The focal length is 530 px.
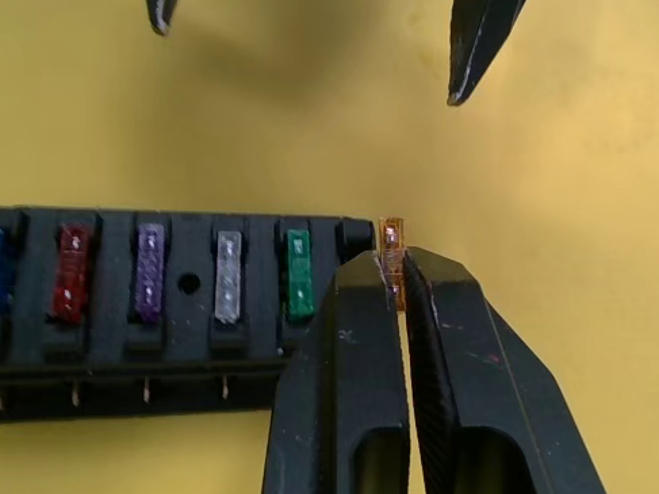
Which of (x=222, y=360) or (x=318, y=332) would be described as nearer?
(x=318, y=332)

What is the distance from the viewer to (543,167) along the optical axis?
0.189 meters

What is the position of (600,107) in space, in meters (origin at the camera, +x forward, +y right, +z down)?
(0.208, 0.109, -0.056)

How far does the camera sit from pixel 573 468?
0.192 feet

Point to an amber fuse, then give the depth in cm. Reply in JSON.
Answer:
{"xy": [391, 244], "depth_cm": 11.1}

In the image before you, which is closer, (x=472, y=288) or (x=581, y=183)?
(x=472, y=288)

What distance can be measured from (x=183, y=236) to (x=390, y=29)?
11.8 cm

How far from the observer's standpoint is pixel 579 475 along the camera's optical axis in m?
0.058

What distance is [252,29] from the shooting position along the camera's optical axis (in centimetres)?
17.6

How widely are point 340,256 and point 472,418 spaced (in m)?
0.076

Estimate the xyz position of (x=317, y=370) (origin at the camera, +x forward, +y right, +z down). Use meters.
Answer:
(0.070, -0.002, 0.016)

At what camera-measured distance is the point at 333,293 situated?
7.9 centimetres

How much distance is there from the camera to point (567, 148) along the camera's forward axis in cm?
19.6

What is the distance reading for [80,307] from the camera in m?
0.110

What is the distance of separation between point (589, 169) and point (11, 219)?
0.607 ft

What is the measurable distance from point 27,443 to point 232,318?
5.9cm

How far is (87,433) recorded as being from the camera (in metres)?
0.132
